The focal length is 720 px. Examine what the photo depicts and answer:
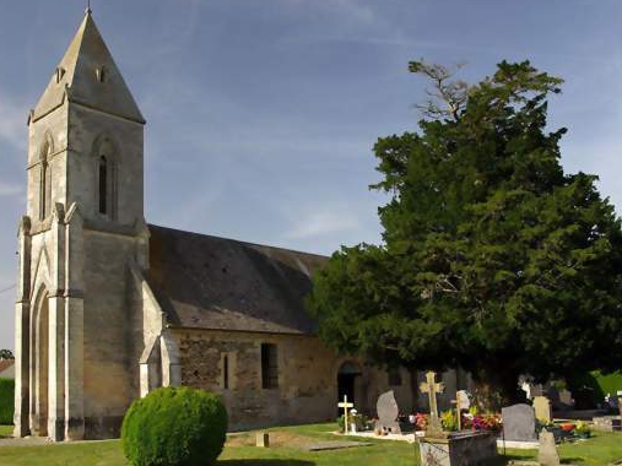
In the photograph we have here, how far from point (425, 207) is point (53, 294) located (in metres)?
13.4

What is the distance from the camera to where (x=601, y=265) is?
23949mm

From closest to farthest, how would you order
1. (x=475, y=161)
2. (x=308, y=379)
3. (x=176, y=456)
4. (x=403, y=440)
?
(x=176, y=456) < (x=403, y=440) < (x=475, y=161) < (x=308, y=379)

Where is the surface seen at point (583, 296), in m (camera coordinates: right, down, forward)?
(8.48, 1.97, 22.68)

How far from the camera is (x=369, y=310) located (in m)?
25.5

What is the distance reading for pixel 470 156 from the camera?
2515 centimetres

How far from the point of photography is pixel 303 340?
1208 inches

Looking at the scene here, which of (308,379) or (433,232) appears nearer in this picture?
(433,232)

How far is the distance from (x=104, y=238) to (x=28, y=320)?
4452mm

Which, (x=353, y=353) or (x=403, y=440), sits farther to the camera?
(x=353, y=353)

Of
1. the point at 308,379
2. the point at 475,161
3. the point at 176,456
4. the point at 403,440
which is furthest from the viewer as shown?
the point at 308,379

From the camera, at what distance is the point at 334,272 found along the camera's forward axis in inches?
1007

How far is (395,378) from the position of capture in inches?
1337

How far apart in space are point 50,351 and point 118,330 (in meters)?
2.62

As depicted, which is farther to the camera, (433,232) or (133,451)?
(433,232)

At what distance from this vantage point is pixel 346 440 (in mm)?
21138

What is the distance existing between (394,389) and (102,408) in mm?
14409

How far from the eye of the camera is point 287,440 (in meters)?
20.5

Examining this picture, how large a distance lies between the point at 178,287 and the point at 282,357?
5.37m

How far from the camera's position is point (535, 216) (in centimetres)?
2314

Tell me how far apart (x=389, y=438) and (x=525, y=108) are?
12.5 metres

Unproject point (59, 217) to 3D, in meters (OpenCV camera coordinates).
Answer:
(-8.92, -0.54, 25.14)

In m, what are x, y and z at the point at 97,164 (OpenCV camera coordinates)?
(-8.13, -2.59, 27.03)
